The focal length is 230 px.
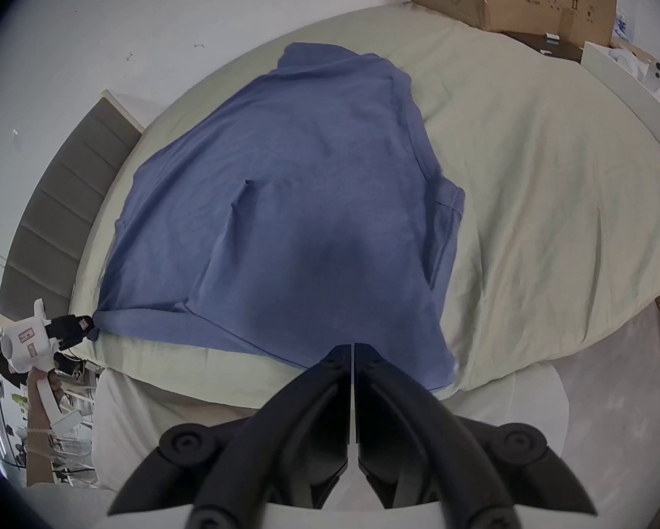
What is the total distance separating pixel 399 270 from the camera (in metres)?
0.157

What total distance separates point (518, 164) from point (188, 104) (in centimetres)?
93.5

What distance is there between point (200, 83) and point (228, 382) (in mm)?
1164

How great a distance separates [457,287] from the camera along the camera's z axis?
14.2 cm

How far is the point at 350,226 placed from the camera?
185 millimetres

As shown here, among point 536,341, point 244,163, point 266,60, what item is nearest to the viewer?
point 536,341

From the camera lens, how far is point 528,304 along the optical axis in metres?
0.119

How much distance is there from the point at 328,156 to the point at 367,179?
0.056 m

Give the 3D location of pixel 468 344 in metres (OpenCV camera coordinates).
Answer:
(0.087, 0.053, 0.127)

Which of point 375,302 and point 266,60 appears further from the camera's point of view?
point 266,60

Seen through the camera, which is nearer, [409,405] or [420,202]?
[409,405]

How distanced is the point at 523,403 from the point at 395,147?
0.232m

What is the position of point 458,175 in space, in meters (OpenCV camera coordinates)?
(0.107, -0.074, 0.168)

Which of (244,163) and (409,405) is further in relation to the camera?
(244,163)

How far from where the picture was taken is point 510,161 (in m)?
0.154

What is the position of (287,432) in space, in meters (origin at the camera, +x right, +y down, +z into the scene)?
(-0.012, 0.045, 0.053)

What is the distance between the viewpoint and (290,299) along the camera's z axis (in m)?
0.184

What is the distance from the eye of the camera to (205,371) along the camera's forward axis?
19.7 cm

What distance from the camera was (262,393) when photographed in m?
0.172

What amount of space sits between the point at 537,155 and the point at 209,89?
0.887 meters

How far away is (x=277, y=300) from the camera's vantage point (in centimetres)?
18.7

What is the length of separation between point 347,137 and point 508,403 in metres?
0.269

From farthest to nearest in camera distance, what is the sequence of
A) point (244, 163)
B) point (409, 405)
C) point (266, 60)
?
point (266, 60) > point (244, 163) > point (409, 405)
